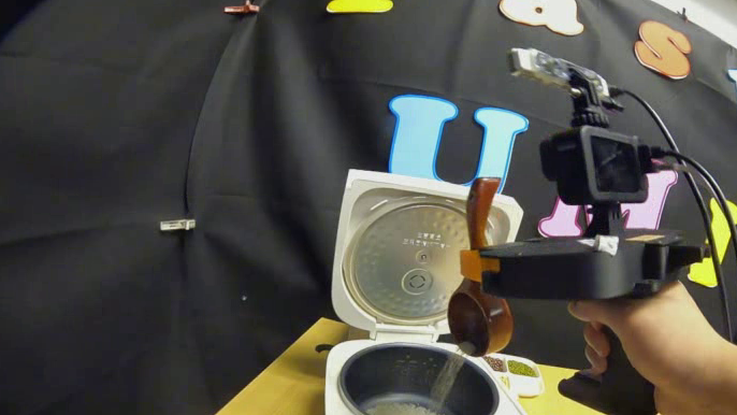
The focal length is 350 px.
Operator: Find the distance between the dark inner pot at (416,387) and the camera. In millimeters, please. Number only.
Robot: 437
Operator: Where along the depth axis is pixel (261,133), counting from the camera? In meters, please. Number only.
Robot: 0.856
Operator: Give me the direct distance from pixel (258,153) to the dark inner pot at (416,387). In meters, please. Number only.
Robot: 0.720
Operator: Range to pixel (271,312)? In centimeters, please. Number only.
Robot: 86.3
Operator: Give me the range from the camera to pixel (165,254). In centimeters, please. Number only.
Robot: 75.4
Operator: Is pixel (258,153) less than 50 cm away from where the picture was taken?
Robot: No.
